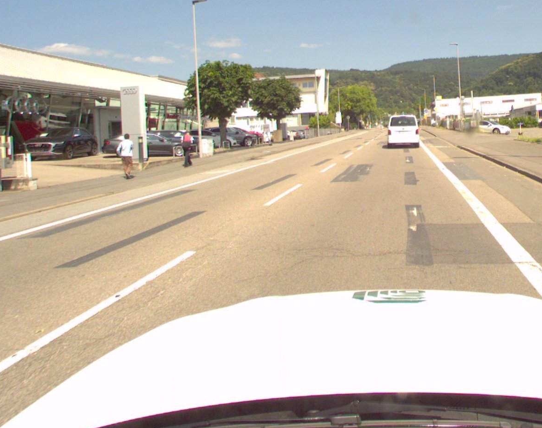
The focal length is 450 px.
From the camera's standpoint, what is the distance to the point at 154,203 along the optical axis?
1165 cm

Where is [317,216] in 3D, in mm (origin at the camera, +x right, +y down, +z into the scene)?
(822, 44, 7694)

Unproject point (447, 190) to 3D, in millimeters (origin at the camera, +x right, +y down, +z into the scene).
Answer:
(3802, -416, 9273)

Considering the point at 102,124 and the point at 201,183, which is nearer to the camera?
the point at 201,183

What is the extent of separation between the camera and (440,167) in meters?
14.0

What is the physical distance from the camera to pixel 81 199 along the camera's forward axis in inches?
563

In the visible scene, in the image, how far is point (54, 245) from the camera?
7775 millimetres

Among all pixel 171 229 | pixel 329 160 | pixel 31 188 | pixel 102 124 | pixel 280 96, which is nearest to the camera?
pixel 171 229

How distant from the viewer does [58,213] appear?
39.7ft

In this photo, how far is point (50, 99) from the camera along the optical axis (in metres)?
29.4

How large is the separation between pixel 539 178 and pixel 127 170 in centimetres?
1471

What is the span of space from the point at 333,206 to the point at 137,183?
36.4 ft

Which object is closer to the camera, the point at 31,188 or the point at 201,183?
the point at 201,183

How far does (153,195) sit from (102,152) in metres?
14.8

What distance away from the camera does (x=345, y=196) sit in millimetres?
9388

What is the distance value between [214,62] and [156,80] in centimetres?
2164

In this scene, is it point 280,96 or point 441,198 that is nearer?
point 441,198

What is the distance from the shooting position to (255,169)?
18.7m

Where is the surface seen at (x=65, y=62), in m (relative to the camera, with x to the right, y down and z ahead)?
(-15.79, -12.04, 38.98)

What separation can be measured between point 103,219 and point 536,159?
12.2 meters

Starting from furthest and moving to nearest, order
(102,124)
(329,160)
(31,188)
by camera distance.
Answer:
(102,124)
(329,160)
(31,188)

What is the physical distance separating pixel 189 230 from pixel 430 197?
4365mm

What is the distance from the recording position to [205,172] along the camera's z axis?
68.3ft
